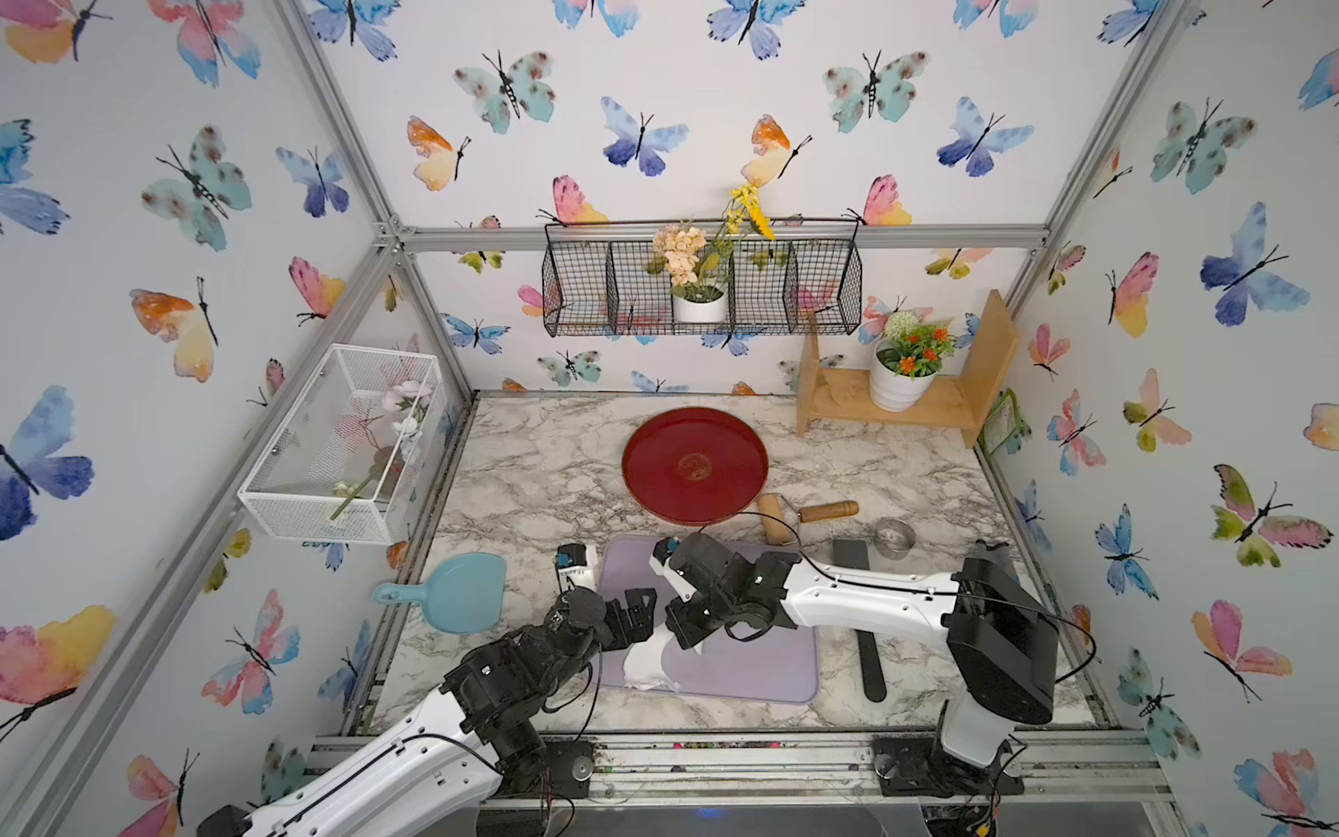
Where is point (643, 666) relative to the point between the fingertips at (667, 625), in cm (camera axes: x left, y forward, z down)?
3.9, 2.2, 7.3
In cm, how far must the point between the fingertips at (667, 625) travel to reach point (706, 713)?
14.4
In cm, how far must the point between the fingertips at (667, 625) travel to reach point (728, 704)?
15.4
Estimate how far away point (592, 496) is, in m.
1.06
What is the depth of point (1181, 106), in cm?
71.8
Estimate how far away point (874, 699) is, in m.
0.81
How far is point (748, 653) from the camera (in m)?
0.86
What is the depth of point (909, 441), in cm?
114.6
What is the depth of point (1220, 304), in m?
0.66
